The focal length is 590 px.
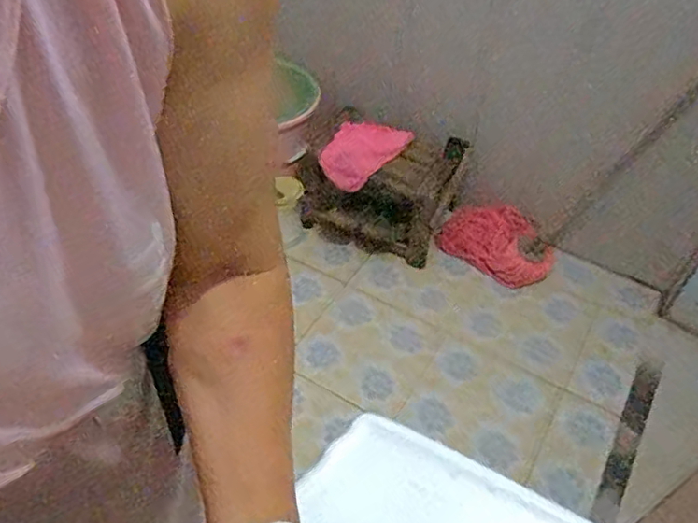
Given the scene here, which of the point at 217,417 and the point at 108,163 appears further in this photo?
the point at 217,417

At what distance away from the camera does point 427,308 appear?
1.517 metres

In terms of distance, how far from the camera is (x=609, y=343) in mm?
1405

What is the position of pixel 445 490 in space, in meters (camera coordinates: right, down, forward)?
(0.068, 0.161, 0.411)

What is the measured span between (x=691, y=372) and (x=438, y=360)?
1.823 ft

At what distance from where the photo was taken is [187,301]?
1.142ft

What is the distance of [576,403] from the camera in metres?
1.340

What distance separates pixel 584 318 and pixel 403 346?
45.8cm

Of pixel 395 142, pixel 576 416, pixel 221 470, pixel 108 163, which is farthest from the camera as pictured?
pixel 395 142

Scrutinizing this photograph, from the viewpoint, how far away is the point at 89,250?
25.3cm

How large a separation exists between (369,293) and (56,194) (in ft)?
4.322

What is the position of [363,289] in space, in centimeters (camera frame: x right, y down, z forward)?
(3.7, 7.4, 152.6)

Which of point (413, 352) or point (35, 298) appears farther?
point (413, 352)

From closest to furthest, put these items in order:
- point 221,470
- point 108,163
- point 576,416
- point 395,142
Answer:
point 108,163 < point 221,470 < point 576,416 < point 395,142

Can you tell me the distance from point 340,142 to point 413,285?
0.420 m

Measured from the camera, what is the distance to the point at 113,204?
24.4 centimetres

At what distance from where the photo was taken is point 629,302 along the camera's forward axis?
141.3cm

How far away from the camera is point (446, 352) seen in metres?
1.434

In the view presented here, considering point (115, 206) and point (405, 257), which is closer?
point (115, 206)

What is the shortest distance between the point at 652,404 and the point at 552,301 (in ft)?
1.081

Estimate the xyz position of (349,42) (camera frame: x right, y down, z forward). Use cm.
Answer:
(0.2, -54.9, 146.7)

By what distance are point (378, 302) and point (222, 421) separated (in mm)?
1168

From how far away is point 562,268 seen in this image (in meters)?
1.530
